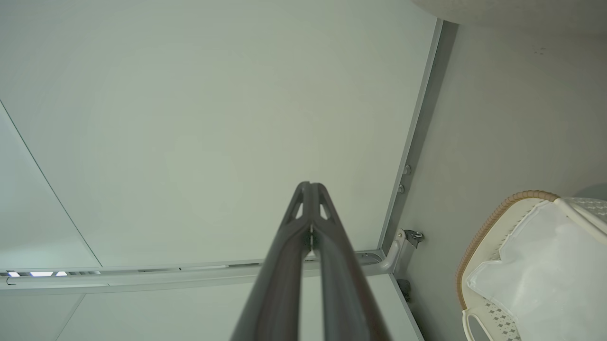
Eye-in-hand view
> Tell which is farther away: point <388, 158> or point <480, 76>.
point <388, 158>
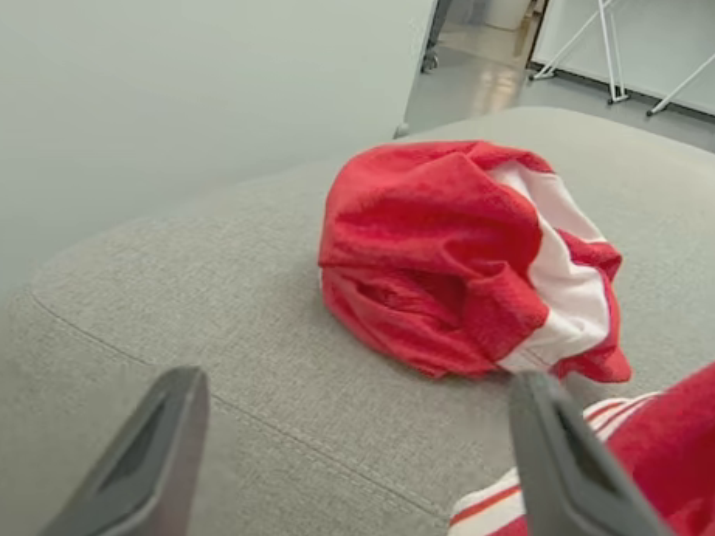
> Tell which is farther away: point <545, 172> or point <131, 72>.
point <131, 72>
